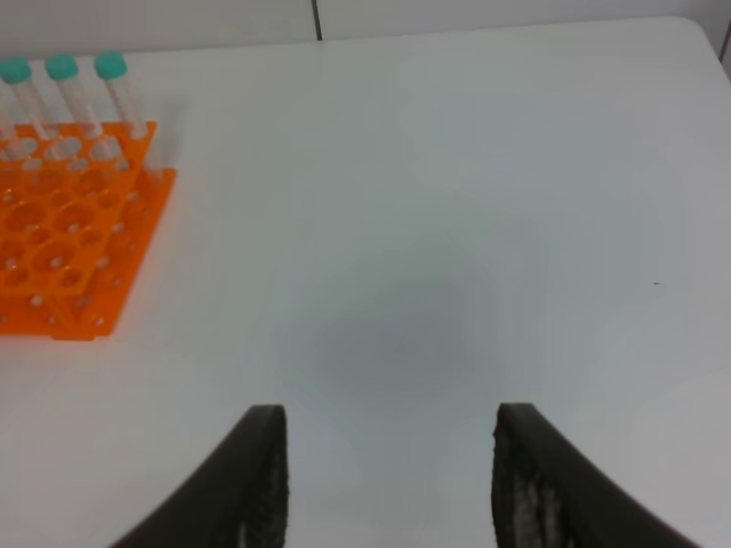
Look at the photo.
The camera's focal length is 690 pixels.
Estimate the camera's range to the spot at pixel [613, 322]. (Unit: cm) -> Roughly 44.9 cm.
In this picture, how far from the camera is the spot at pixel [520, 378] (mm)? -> Maybe 427 mm.
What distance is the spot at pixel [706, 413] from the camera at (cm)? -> It's about 40.5 cm away.
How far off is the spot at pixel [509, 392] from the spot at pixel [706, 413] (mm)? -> Close to 111 mm.
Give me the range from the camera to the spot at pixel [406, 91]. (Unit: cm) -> I'd estimate 61.9 cm.
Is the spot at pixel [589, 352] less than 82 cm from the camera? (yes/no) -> yes
